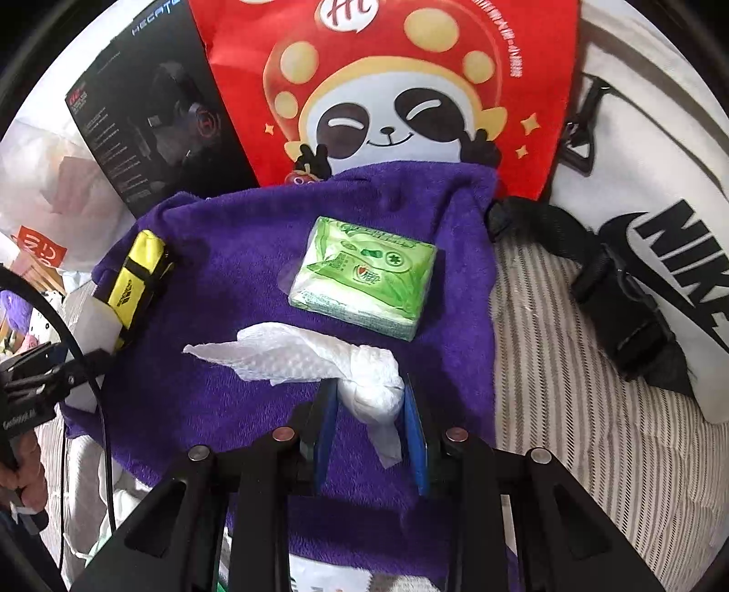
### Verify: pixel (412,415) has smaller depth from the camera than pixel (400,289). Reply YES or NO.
YES

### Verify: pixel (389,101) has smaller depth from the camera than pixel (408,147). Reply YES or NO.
YES

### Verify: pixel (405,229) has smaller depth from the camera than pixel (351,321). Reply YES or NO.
NO

